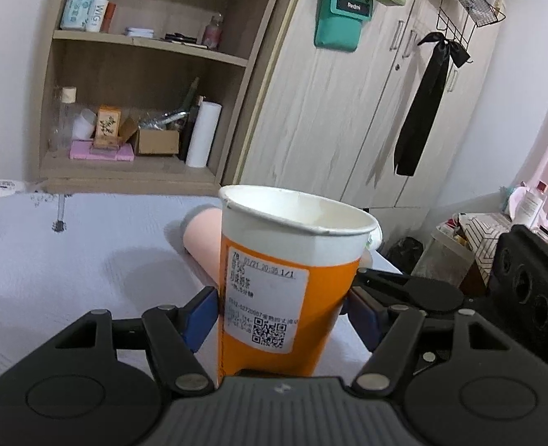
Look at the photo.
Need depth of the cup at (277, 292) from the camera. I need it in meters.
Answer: 0.117 meters
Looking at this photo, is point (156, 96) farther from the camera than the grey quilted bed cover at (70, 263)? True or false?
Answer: true
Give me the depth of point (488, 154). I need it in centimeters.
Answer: 116.2 centimeters
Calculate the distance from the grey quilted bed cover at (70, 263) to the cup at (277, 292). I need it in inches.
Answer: 10.2 inches
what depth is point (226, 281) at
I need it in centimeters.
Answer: 12.9 centimeters
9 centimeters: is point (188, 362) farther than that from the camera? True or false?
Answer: false
